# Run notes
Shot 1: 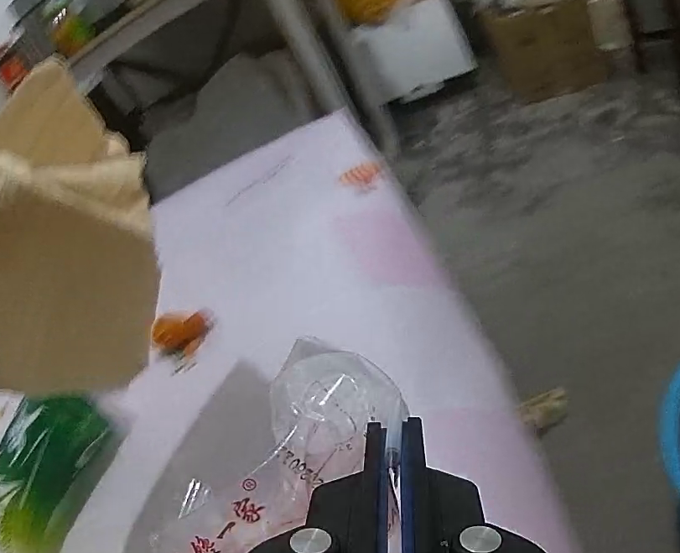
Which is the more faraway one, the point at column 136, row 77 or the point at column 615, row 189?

point at column 136, row 77

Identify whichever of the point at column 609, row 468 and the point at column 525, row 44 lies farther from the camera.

point at column 525, row 44

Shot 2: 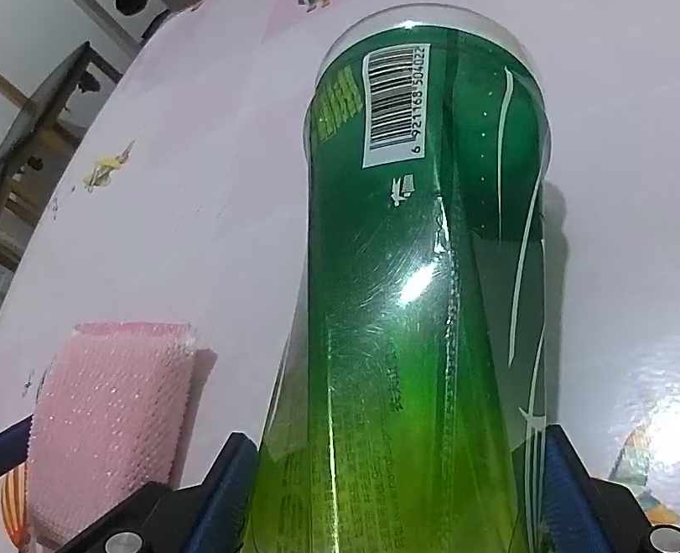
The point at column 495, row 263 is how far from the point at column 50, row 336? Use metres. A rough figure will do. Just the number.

0.30

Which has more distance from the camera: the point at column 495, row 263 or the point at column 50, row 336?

point at column 50, row 336

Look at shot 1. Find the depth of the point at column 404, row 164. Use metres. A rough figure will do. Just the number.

1.39

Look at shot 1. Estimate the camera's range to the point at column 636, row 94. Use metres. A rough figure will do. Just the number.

1.16

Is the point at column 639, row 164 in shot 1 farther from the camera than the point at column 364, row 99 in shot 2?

Yes.

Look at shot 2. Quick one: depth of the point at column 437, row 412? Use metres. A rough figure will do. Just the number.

0.09

